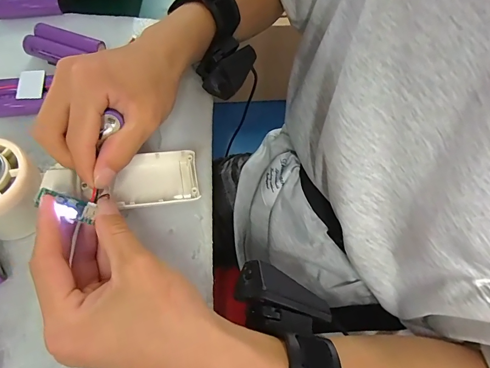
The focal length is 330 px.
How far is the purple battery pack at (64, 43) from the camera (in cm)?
31.1
